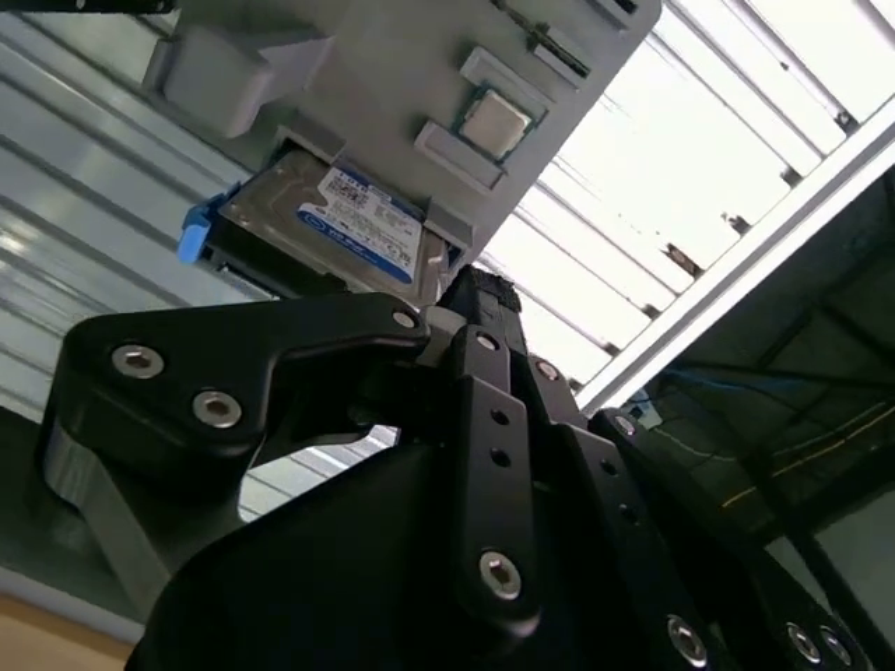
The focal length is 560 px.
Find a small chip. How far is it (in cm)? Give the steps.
Location: (495, 125)
Edge pixels: (470, 107), (519, 142)
Size in pixels = √((519 − 470)² + (142 − 107)²) = 60 px
Real size ≈ 3.4 cm
Depth = focal length × real size ÷ size in pixels = 560 × 3.4 ÷ 60 = 31.7 cm
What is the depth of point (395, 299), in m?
0.121
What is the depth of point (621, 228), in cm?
36.5
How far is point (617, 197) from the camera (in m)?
0.354
